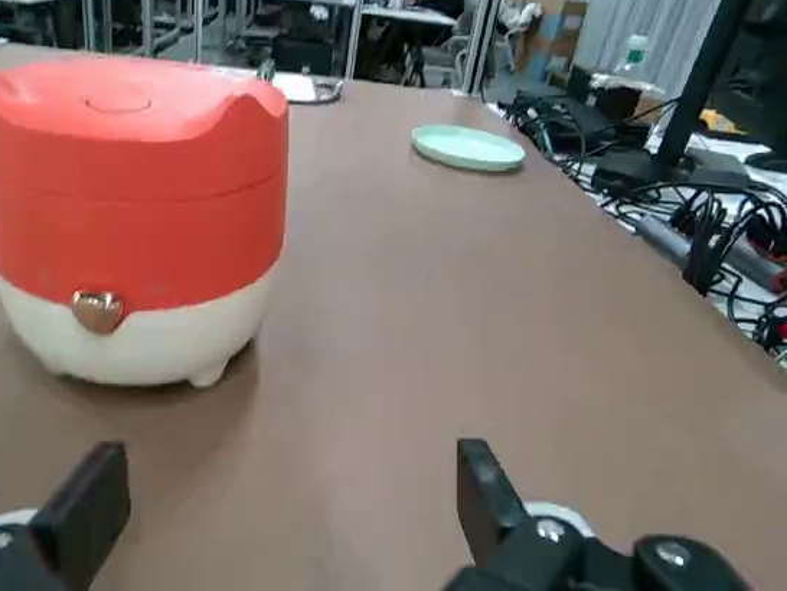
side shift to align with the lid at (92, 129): Left: 10 cm.
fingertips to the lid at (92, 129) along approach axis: 11 cm.
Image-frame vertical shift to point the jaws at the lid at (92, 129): Up.
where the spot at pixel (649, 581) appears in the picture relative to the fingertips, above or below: Below.
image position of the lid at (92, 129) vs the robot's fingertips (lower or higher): Higher.
